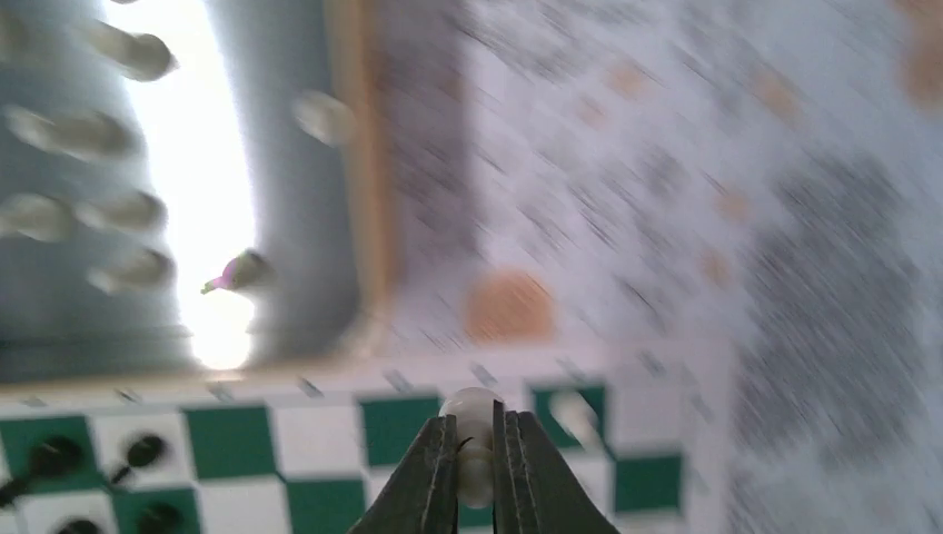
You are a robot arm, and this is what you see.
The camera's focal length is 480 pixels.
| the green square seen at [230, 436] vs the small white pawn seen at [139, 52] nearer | small white pawn |
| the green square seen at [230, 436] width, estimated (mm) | 33 |
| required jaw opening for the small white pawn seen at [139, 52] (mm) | 14 |
